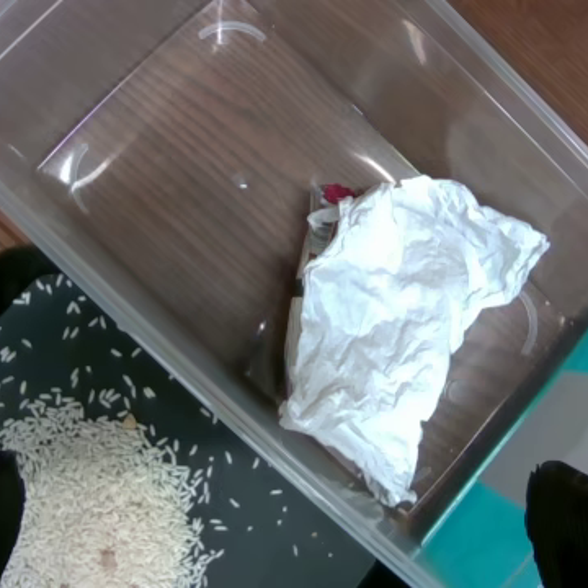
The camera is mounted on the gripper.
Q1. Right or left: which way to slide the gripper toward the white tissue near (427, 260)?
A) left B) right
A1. B)

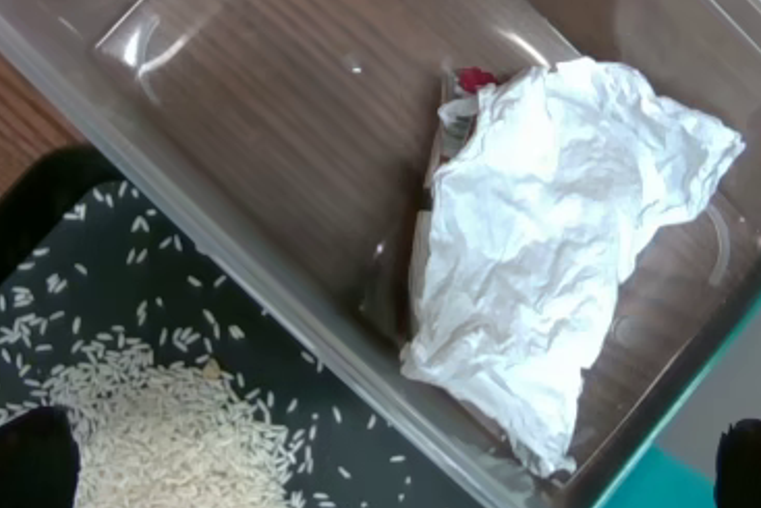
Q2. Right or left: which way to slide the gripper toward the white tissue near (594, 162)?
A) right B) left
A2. A)

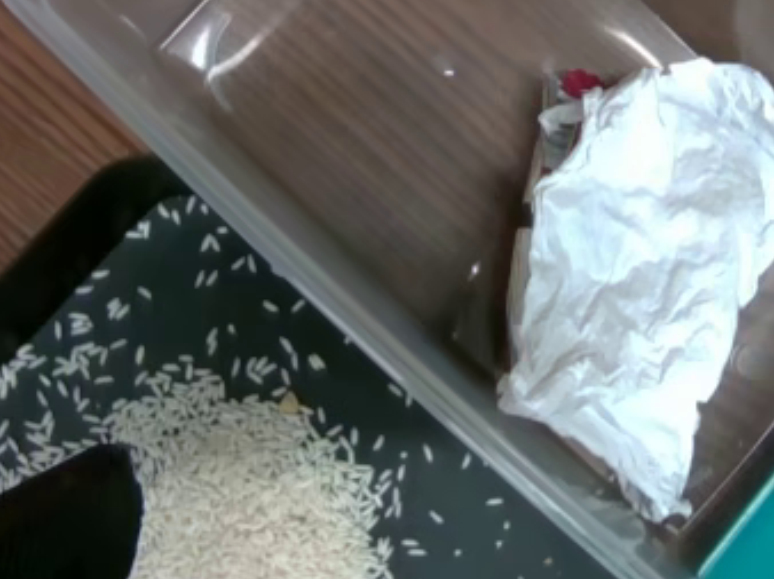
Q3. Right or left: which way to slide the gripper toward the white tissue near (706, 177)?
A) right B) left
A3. A)

